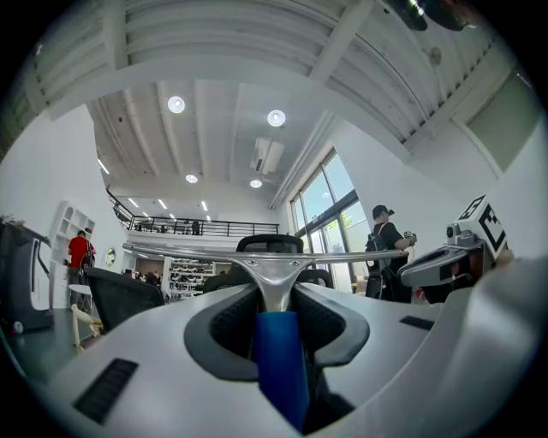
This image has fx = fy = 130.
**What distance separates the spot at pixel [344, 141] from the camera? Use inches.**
109.5 inches

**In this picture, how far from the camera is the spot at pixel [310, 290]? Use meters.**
0.080 meters

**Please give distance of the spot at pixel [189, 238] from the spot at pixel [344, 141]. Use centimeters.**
643.2 centimeters

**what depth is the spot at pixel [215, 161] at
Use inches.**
195.5 inches

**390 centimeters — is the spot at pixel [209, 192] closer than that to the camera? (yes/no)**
no

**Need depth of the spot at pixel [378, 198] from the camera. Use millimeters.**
2021 millimeters

